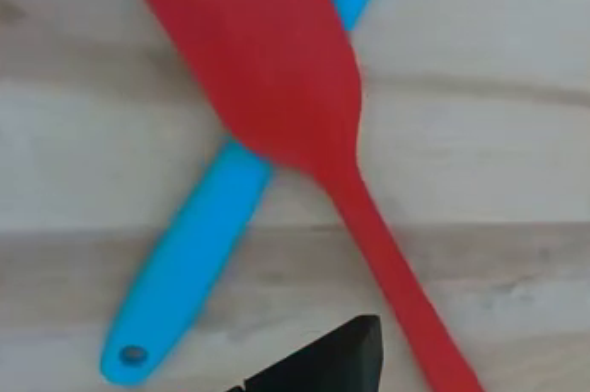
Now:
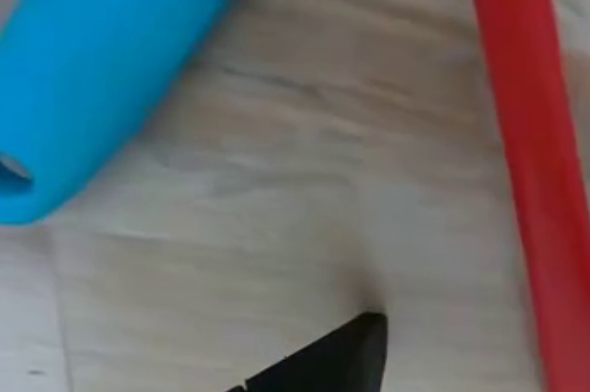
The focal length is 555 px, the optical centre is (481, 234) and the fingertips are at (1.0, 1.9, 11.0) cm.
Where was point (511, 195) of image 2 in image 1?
[383, 298]
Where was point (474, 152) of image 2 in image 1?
[355, 284]
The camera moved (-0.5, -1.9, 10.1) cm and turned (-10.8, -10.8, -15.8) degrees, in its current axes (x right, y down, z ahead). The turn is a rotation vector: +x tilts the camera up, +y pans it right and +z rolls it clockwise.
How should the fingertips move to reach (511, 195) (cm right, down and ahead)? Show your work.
Match in image 1: (383, 298)
Lens distortion: too large to triangulate
Depth ≈ 10.3 cm
Right of the camera = (x - centre x) × depth / focal length = (511 - 481) × 10.3 / 555 = 0.6 cm
Down from the camera = (y - centre y) × depth / focal length = (195 - 234) × 10.3 / 555 = -0.7 cm
Offset = (right, down, depth) - fingertips = (0.6, -0.7, 10.3) - (1.0, 1.9, 11.0) = (-0.4, -2.6, -0.7) cm
Between the fingers? no
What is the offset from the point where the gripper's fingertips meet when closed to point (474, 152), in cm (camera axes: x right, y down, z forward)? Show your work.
Match in image 1: (355, 284)
Lens distortion: too large to triangulate
Depth ≈ 9.8 cm
Right of the camera = (x - centre x) × depth / focal length = (474 - 481) × 9.8 / 555 = -0.1 cm
Down from the camera = (y - centre y) × depth / focal length = (152 - 234) × 9.8 / 555 = -1.4 cm
Offset = (right, down, depth) - fingertips = (-0.1, -1.4, 9.8) - (1.0, 1.9, 11.0) = (-1.1, -3.3, -1.2) cm
Between the fingers? no
